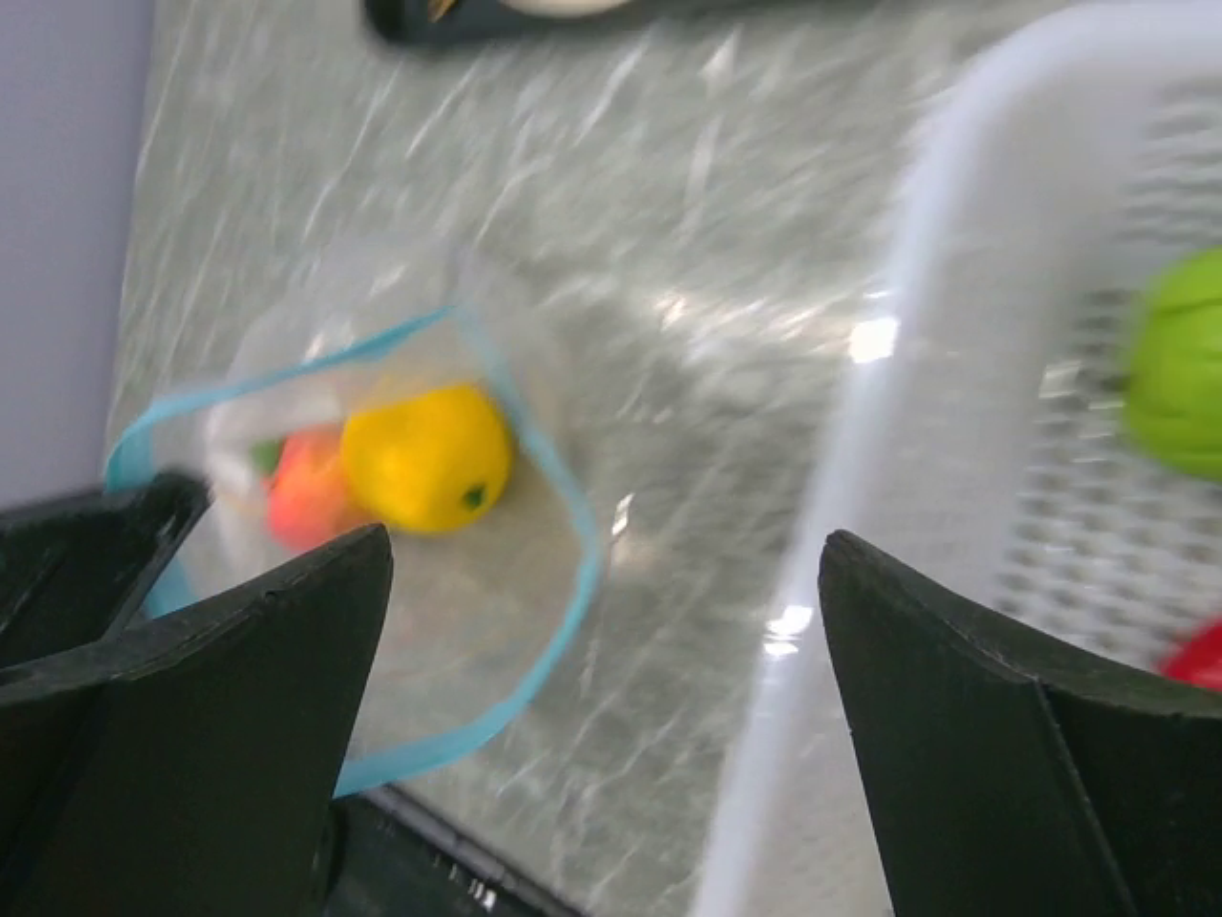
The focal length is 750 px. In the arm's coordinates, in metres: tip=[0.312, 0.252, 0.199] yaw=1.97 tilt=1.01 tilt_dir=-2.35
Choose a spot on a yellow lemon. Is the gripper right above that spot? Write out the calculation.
Yellow lemon: pixel (426, 459)
Where the gripper would land: (858, 506)
Error right in the picture ≈ -0.174 m
Error up in the picture ≈ 0.020 m
Picture right, in the arm's axes = (cos(yaw), sin(yaw)) = (cos(1.97), sin(1.97)) = (-0.389, 0.921)
Picture up, in the arm's axes = (-sin(yaw), cos(yaw)) = (-0.921, -0.389)
Move = error right · picture right + error up · picture up = -0.174 · (-0.389, 0.921) + 0.020 · (-0.921, -0.389) = (0.049, -0.168) m
New position = tip + move = (0.312, 0.252) + (0.049, -0.168) = (0.361, 0.084) m
Distance to move = √(0.049² + (-0.168)²) = 0.175 m
Lined up (within 0.02 m)? 0.175 ≥ 0.02, so no
